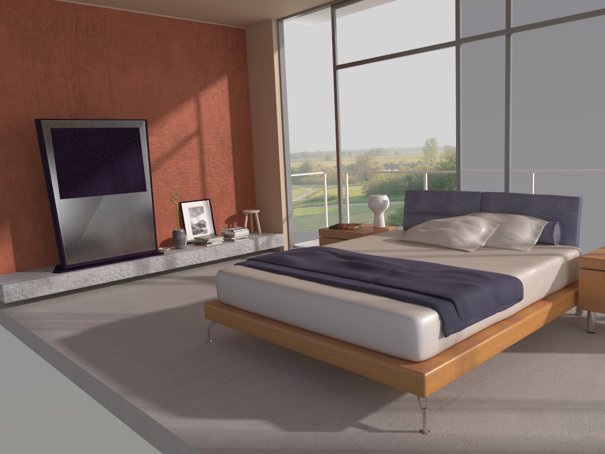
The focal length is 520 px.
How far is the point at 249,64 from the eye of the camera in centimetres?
743

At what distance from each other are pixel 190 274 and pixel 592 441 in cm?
473

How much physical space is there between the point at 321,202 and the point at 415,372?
21905mm

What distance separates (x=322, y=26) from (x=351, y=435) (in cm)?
2299

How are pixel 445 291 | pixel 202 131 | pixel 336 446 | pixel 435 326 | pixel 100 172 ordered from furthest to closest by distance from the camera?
pixel 202 131 → pixel 100 172 → pixel 445 291 → pixel 435 326 → pixel 336 446

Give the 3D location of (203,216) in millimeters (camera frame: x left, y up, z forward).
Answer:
(1336, 140, 7073)

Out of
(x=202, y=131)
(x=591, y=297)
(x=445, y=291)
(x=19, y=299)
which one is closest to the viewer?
(x=445, y=291)

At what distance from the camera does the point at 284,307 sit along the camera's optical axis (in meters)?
3.31

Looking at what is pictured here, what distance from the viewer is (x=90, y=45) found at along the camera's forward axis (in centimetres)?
595

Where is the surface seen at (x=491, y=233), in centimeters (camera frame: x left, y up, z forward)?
(-153, -5, 424)

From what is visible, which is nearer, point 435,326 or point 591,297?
point 435,326

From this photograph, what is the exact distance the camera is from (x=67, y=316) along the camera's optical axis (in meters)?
4.83

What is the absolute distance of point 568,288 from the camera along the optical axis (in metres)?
3.86

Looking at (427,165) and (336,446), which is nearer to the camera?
(336,446)

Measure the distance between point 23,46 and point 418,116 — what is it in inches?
812

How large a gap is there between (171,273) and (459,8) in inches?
170

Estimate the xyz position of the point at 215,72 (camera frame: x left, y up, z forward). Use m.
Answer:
(1.18, 2.09, 7.10)

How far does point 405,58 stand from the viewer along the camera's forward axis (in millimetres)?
23724

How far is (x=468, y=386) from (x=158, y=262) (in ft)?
13.3

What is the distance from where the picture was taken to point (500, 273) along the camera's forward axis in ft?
10.8

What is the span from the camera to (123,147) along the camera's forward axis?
19.3ft

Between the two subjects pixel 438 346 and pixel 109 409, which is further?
pixel 109 409

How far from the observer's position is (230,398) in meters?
3.05
